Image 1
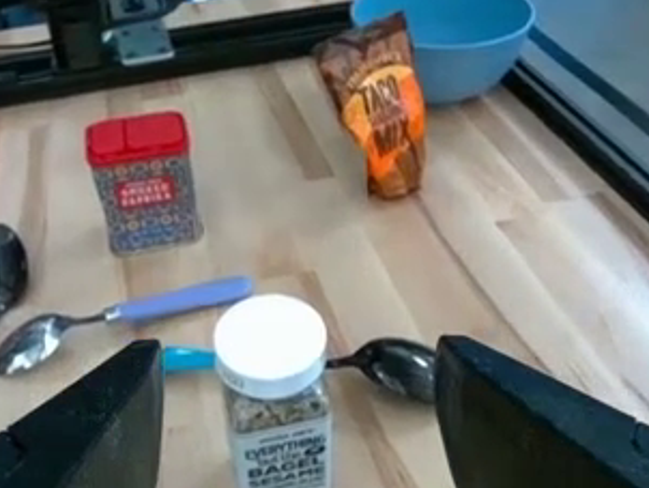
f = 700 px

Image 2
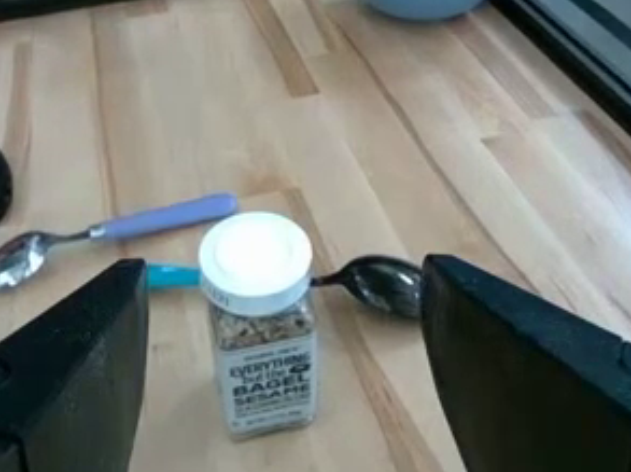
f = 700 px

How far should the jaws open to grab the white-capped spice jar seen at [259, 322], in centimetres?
4.0 centimetres
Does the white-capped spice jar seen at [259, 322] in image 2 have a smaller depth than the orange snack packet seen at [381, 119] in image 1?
yes
